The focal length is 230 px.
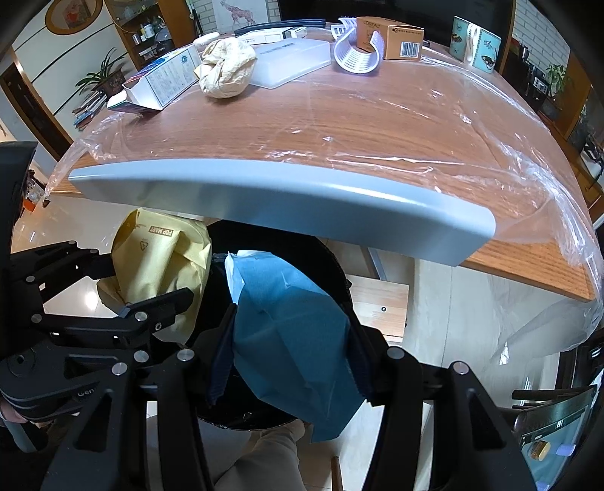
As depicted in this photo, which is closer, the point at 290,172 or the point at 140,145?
the point at 290,172

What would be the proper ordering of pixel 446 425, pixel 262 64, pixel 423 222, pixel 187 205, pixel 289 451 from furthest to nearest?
pixel 289 451, pixel 262 64, pixel 187 205, pixel 423 222, pixel 446 425

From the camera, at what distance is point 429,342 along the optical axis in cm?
75.6

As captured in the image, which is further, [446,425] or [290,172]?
[290,172]

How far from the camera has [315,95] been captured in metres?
0.14

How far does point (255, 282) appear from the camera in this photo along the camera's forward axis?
12.6 cm

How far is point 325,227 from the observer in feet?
0.33

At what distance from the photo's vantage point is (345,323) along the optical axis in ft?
0.33

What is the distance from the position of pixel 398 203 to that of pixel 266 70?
155 millimetres

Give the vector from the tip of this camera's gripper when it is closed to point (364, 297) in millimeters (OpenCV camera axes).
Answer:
(149, 51, 322)

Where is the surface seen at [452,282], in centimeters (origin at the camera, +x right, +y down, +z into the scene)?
(70.7, 12.4, 82.8)

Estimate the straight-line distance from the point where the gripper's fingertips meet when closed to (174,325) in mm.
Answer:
81

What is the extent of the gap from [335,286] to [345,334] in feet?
0.42

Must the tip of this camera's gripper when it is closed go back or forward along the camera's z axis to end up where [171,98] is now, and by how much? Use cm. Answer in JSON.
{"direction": "forward", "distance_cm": 4.3}

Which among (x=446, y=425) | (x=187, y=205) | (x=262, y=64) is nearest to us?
(x=446, y=425)

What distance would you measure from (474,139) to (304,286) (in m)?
0.15

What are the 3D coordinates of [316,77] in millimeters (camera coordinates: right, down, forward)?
(21, -147, 152)

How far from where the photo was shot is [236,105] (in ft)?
0.48

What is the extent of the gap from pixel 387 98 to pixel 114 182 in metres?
0.20

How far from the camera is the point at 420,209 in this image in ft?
0.24

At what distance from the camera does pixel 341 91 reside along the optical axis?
5.45 inches

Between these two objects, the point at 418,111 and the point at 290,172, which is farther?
the point at 418,111

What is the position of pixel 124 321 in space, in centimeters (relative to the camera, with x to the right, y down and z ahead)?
(-8.3, 3.3, 9.1)

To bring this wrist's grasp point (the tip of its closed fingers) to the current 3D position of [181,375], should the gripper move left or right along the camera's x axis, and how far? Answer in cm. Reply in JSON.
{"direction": "left", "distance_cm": 3.6}

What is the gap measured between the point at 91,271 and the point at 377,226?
183 mm

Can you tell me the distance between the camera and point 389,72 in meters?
0.15

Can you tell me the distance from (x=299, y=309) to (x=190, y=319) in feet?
0.29
